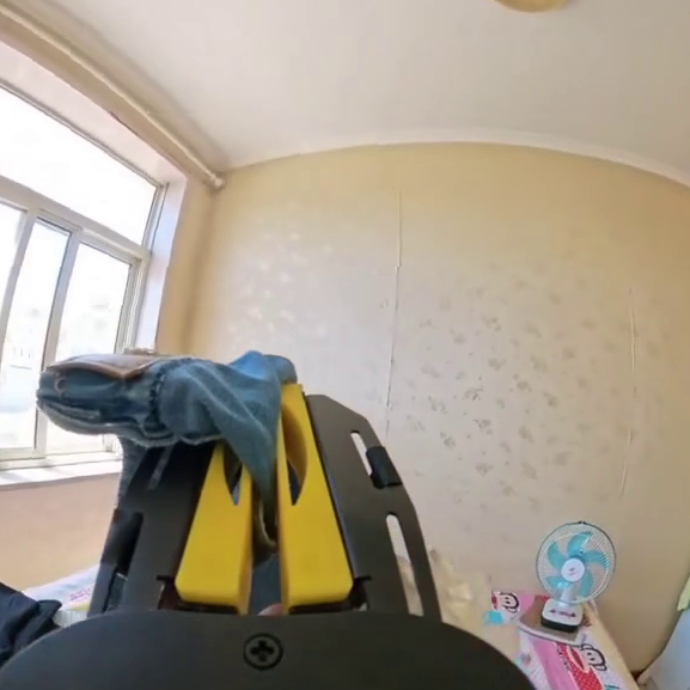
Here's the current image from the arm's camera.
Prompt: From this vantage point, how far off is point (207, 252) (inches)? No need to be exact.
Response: 85 in.

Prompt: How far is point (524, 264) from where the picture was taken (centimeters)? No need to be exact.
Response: 170 cm.

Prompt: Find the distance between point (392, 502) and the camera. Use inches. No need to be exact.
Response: 3 in.

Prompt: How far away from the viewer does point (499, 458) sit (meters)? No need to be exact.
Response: 1.53 m.

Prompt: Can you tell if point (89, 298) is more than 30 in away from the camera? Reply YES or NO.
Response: YES.

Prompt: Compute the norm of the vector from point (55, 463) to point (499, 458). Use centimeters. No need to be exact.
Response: 224 cm.

